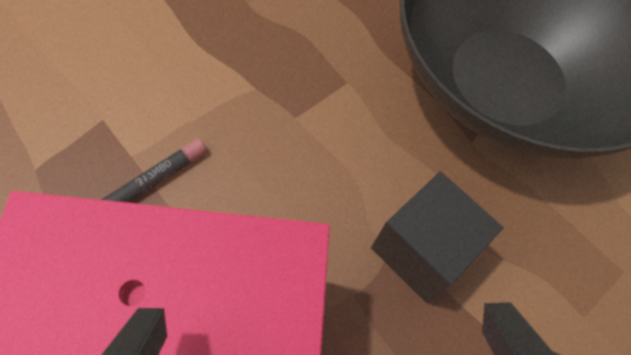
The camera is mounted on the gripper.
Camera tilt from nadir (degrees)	26 degrees
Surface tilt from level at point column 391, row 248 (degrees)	90 degrees
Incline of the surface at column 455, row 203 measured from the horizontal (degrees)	0 degrees
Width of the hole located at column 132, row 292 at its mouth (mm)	9 millimetres
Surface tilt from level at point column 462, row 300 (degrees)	0 degrees
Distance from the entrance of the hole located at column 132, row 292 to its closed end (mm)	6 millimetres
